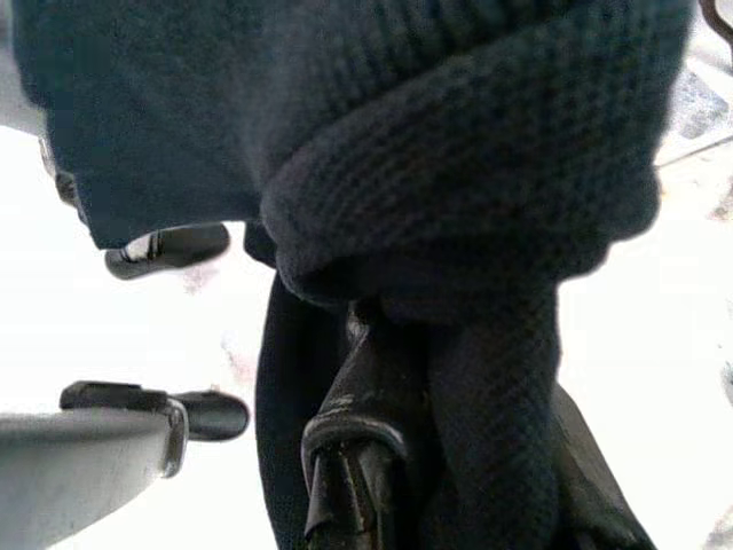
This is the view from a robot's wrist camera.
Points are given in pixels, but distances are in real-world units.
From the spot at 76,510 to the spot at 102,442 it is 39 mm.
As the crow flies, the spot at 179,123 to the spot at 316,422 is 67 mm.
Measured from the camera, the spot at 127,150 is 108 mm away.
